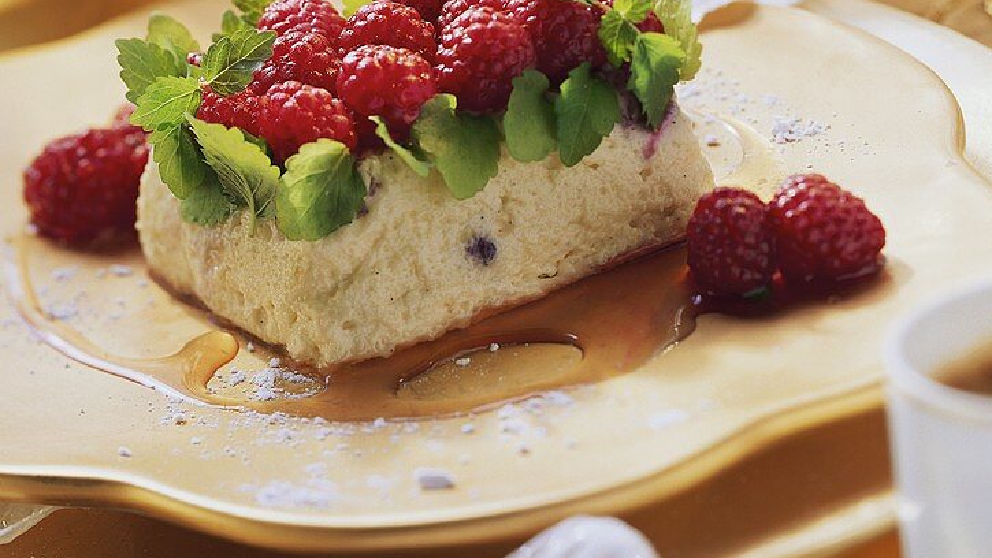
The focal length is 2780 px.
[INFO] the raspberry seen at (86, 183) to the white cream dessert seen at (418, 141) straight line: 9.6 cm
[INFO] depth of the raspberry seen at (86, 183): 56.8 cm
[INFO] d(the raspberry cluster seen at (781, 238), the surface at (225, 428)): 10.2 cm
